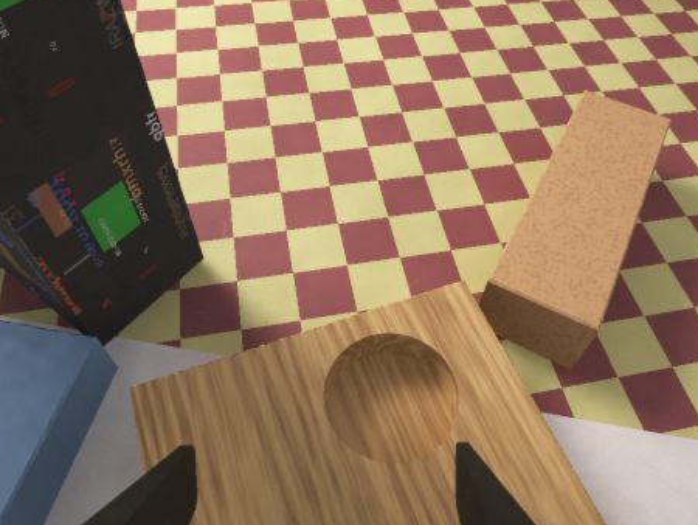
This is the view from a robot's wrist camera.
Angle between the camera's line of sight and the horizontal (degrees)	55
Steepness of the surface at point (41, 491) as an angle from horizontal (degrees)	90
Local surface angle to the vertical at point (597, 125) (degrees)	90
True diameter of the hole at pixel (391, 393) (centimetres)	4
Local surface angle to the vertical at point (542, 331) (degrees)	0
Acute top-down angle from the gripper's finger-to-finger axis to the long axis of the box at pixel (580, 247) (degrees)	61
